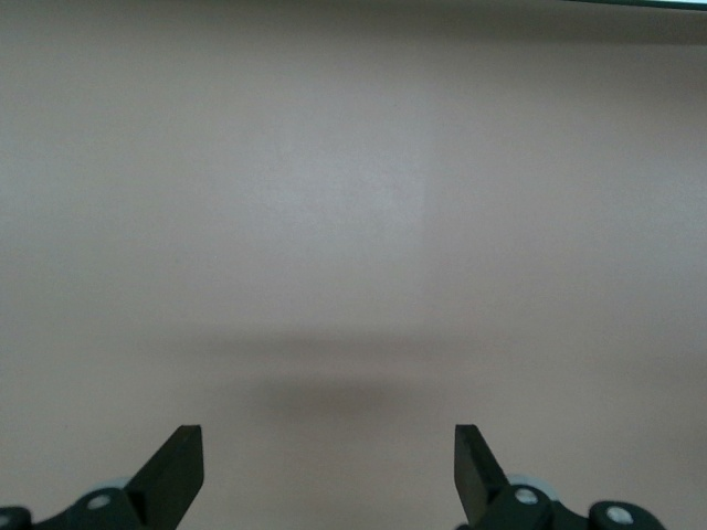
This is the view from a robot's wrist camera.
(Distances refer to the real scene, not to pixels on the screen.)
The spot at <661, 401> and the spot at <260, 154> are 64.7 centimetres apart.
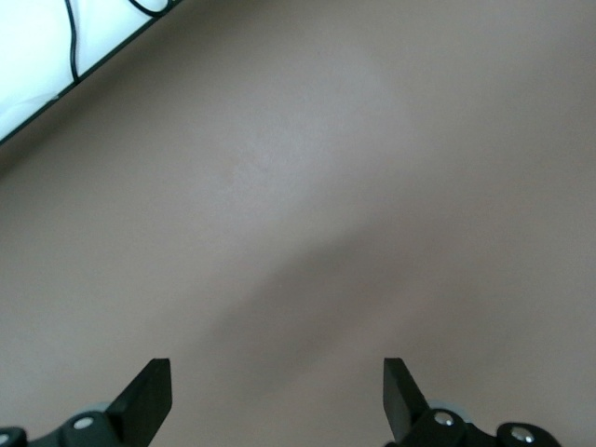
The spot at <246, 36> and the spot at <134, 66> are 14.6 centimetres apart.
